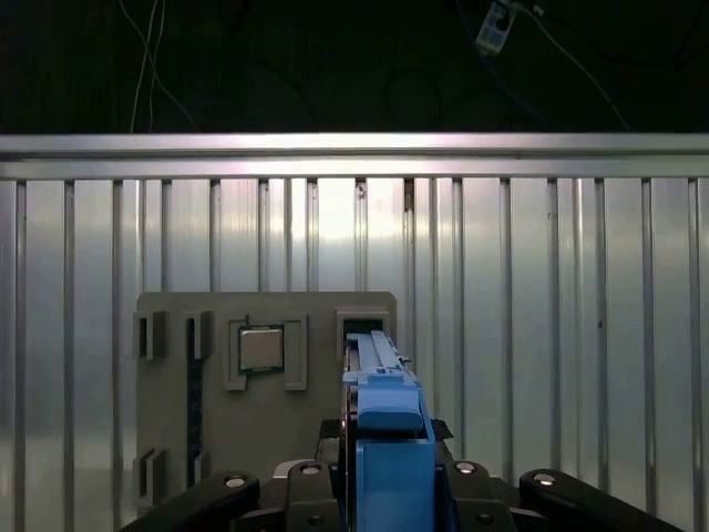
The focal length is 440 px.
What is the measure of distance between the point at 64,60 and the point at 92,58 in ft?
0.25

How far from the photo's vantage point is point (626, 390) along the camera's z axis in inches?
14.32

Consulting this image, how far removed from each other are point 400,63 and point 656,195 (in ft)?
3.25

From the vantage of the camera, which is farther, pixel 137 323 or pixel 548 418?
pixel 548 418

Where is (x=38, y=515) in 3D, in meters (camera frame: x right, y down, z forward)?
(-0.254, 0.199, 0.353)

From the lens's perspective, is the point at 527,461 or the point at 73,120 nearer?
the point at 527,461

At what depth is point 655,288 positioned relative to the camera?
0.37 meters

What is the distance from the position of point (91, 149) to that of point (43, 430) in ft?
0.77

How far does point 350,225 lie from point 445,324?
11.3cm

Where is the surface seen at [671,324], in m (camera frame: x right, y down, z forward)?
(0.269, 0.045, 0.365)

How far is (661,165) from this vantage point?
0.37 metres

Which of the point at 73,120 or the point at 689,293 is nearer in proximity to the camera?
the point at 689,293

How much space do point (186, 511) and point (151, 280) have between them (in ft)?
0.98

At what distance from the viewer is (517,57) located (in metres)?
1.22

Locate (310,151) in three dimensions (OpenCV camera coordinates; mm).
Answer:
(-34, -99, 364)

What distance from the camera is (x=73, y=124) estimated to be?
3.927 feet

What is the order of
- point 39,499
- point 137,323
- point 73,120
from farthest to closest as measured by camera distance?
point 73,120
point 39,499
point 137,323

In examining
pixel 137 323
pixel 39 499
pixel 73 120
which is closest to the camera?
pixel 137 323

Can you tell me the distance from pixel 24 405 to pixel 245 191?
0.25m

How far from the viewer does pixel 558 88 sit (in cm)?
122.3

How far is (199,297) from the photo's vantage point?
349 mm

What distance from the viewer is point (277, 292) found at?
13.83 inches

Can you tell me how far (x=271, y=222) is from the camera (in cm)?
36.2
